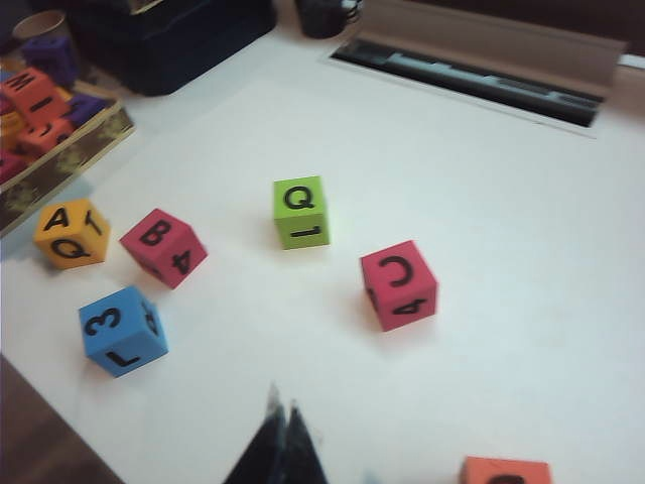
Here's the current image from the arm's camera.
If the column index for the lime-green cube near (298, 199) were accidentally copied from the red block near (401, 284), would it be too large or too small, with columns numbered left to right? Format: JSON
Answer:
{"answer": "too large"}
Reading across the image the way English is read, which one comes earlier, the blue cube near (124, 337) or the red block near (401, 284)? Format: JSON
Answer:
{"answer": "the blue cube"}
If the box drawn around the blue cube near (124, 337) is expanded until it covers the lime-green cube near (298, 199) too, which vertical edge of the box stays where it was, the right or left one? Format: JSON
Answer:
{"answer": "left"}
